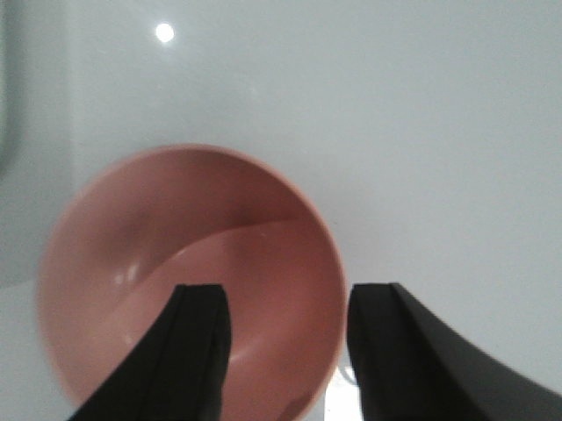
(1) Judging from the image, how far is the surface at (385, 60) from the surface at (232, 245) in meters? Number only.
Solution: 0.139
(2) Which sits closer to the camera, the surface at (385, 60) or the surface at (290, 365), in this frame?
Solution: surface at (290, 365)
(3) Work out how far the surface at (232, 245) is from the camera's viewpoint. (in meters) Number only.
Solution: 0.229
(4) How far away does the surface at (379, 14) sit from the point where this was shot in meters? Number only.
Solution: 0.258
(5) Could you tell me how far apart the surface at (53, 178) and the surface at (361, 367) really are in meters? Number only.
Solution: 0.222
